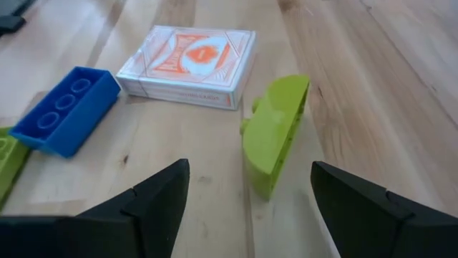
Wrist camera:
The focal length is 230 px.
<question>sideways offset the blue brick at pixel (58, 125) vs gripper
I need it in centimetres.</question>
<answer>left: 12.0cm</answer>
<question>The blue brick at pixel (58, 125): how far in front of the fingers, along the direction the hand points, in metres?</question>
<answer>0.044m</answer>
